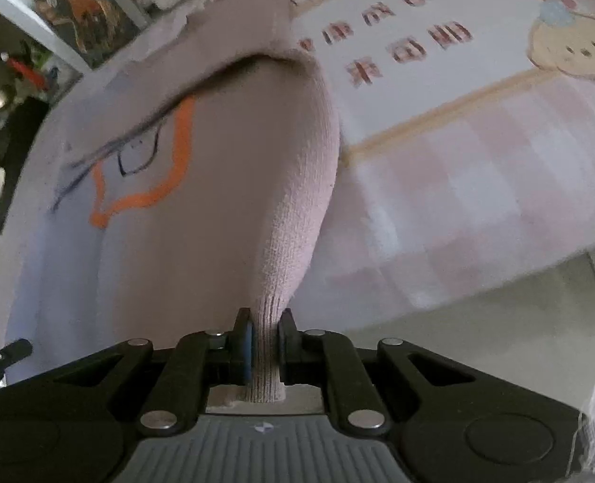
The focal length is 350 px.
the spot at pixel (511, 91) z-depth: 6.5 inches
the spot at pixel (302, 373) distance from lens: 3.5 inches
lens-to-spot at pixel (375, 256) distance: 6.7 inches
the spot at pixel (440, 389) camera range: 2.5 inches
